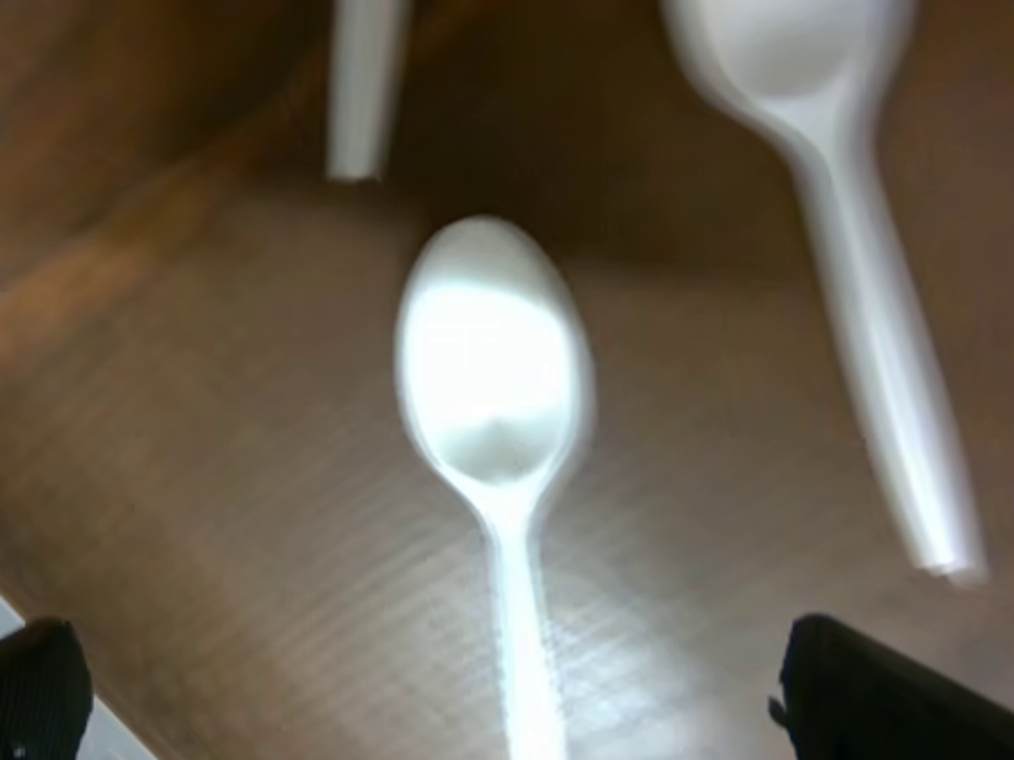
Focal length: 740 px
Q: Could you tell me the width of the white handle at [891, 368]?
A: 0.018 meters
